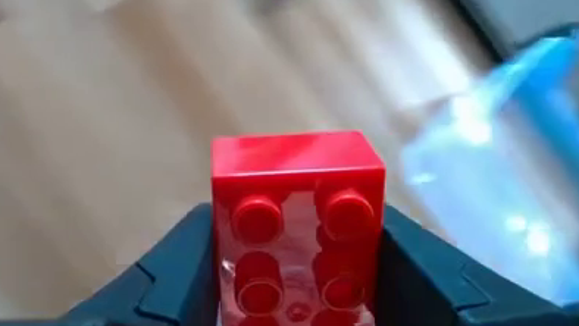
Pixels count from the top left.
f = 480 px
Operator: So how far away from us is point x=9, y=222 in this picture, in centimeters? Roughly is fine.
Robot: About 23 centimeters from the camera.
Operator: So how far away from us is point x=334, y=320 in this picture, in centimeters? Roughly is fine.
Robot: About 10 centimeters from the camera.
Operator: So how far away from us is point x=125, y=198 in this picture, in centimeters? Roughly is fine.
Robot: About 27 centimeters from the camera.
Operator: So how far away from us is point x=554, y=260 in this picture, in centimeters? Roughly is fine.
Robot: About 44 centimeters from the camera.
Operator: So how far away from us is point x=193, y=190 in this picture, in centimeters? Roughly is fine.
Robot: About 29 centimeters from the camera.
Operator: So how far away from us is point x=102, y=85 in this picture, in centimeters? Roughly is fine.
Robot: About 27 centimeters from the camera.
